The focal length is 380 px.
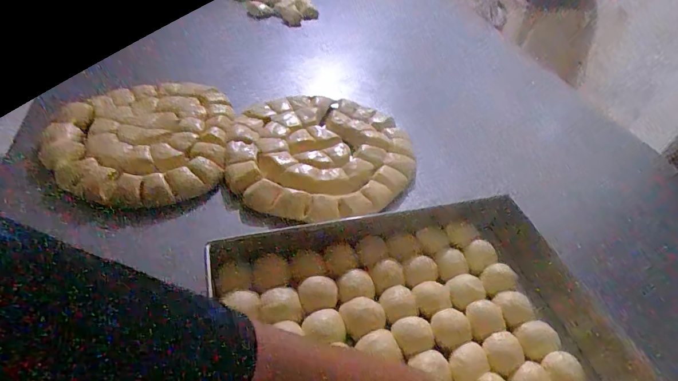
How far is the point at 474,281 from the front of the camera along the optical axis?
1.538ft

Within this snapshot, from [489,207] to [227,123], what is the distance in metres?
0.435

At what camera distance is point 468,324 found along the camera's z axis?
0.429 m

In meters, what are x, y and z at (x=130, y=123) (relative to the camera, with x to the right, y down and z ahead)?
(-0.341, -0.109, 0.629)

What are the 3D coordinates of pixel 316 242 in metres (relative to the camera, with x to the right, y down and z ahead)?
(-0.027, 0.064, 0.470)

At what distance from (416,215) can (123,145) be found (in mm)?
441

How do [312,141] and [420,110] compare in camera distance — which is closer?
[312,141]

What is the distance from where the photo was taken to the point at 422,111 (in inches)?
42.63

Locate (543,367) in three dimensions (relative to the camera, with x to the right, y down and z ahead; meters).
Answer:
(0.214, 0.186, 0.402)

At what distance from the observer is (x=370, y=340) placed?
407 millimetres

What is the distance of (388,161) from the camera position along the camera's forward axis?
24.83 inches

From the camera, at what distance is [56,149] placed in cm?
51.8

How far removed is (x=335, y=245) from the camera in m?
0.482

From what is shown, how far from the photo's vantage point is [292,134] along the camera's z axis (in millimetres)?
642

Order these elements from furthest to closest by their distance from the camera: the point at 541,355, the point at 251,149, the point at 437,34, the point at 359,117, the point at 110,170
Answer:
the point at 437,34
the point at 359,117
the point at 251,149
the point at 110,170
the point at 541,355

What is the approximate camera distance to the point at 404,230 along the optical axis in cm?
50.3

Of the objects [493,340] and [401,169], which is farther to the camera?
[401,169]

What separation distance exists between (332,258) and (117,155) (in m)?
0.363

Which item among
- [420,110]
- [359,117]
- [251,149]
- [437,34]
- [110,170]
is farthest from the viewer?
[420,110]

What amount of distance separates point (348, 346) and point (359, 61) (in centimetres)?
56.6

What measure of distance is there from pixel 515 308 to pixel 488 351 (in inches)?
2.70

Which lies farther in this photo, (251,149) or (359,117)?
(359,117)

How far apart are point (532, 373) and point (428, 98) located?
2.531 ft
